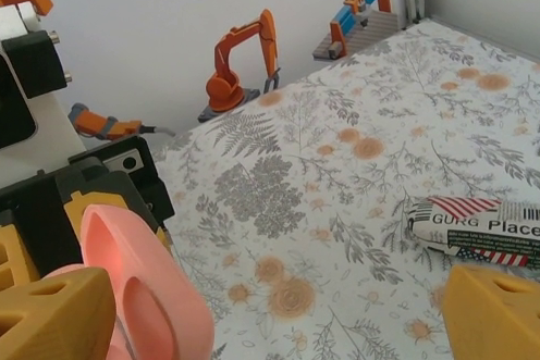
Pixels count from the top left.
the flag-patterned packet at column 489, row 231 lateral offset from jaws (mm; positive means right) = 185
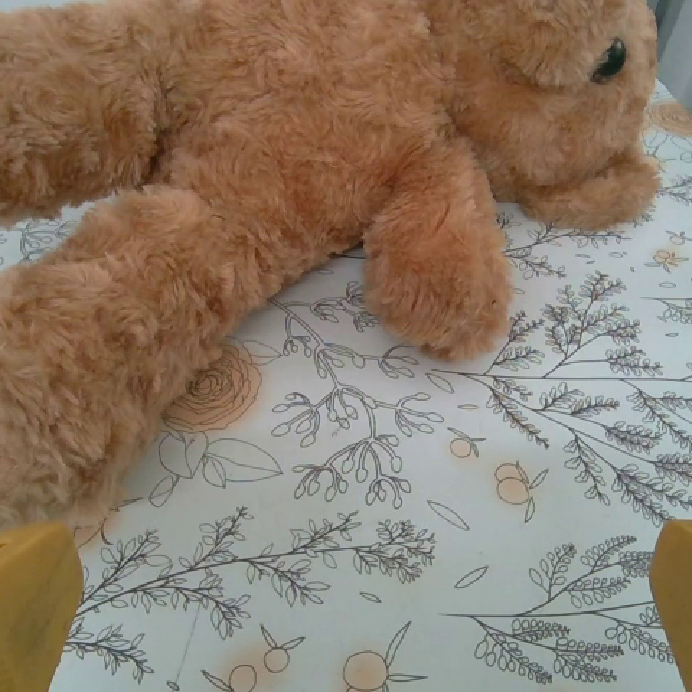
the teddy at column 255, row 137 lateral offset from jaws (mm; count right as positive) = -35
